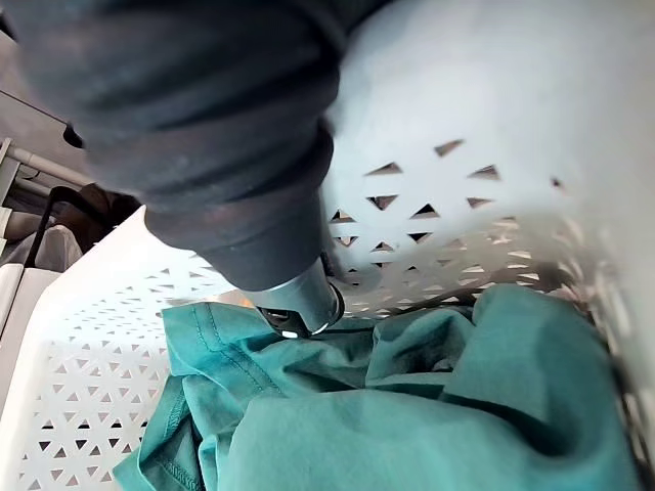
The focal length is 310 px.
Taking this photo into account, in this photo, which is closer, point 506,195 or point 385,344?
point 506,195

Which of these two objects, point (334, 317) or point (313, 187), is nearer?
point (313, 187)

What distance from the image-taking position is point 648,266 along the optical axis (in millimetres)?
61

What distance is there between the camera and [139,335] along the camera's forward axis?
190 millimetres

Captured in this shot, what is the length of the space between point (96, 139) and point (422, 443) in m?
0.105

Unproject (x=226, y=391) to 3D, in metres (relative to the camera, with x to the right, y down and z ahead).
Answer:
(-0.049, 0.072, 0.166)

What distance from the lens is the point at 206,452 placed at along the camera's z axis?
16.4 cm

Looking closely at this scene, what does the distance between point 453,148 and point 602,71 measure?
0.086ft

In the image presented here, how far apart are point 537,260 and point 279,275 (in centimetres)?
8.1

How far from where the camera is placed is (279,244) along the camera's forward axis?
2.91 inches

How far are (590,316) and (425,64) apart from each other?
86 millimetres

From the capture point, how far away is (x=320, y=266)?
9.2cm

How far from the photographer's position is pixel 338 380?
14.1 centimetres

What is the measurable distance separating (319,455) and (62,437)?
159 millimetres

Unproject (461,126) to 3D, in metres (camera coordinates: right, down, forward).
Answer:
(0.029, -0.027, 0.063)

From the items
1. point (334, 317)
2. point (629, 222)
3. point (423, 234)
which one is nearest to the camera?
point (629, 222)

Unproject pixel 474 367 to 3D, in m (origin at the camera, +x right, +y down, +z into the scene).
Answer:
(0.048, 0.034, 0.096)

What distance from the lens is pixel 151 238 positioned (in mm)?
115

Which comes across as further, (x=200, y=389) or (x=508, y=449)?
(x=200, y=389)

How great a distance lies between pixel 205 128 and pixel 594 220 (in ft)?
0.280

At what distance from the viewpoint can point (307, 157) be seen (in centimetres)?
6.3

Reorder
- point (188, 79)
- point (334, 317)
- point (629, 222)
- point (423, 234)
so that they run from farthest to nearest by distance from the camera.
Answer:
1. point (334, 317)
2. point (423, 234)
3. point (629, 222)
4. point (188, 79)

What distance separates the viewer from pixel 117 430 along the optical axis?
0.183 metres
